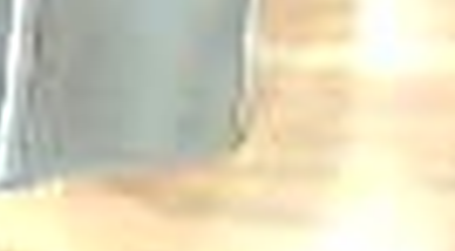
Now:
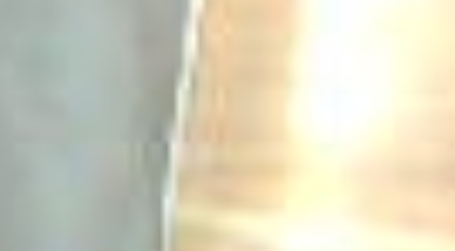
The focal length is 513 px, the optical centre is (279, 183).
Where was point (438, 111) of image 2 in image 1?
out of view
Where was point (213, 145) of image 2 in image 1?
out of view
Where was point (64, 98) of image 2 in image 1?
out of view
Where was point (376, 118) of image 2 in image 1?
out of view
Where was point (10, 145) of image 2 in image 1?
out of view
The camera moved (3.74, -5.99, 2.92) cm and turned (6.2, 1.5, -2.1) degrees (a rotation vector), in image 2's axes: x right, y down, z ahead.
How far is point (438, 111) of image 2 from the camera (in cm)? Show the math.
Same point in image 1: out of view, so can't triangulate
Depth by eye ~ 21.4 cm
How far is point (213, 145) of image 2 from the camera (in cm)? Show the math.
Same point in image 1: out of view, so can't triangulate
Depth by eye ~ 27.5 cm
